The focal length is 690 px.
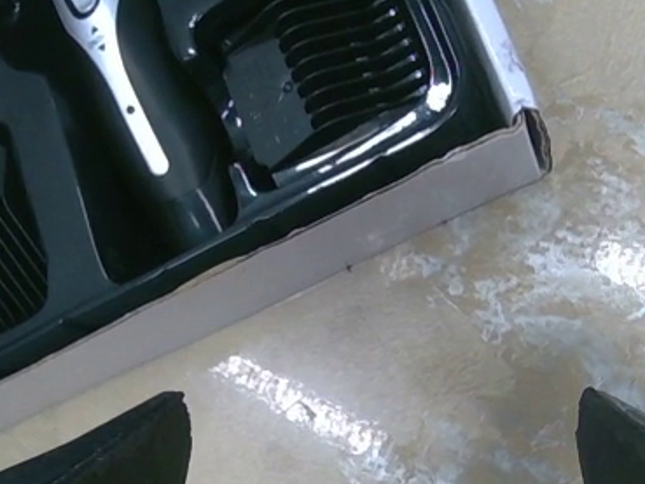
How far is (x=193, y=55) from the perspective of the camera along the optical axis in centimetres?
20.0

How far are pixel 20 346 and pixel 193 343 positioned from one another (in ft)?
0.19

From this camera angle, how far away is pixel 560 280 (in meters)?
0.20

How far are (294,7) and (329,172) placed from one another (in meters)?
0.05

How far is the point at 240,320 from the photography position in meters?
0.24

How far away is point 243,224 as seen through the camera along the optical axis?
0.18 meters

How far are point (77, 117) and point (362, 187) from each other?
9.6cm

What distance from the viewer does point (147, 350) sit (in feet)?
0.76

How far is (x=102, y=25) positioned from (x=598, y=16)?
0.479 ft

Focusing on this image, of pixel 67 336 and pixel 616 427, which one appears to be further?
pixel 67 336

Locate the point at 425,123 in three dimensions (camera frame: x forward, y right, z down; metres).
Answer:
(0.166, 0.025, -0.028)

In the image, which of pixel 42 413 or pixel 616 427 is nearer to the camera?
pixel 616 427

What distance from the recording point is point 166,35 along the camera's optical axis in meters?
0.21

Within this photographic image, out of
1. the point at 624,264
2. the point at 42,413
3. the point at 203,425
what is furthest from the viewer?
the point at 42,413

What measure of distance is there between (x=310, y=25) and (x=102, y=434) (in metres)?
0.12

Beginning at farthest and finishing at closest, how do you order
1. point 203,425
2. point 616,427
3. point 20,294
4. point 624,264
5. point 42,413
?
point 42,413 > point 203,425 > point 20,294 > point 624,264 > point 616,427

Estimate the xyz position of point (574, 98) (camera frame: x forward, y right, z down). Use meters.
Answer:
(0.207, 0.076, -0.043)

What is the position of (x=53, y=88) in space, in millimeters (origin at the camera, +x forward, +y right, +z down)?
(217, -79, -45)

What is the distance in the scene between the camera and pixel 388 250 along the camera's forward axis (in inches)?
8.81

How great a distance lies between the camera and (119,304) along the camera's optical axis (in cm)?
19.5

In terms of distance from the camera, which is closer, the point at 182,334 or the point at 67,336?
the point at 67,336

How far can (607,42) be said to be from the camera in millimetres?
206
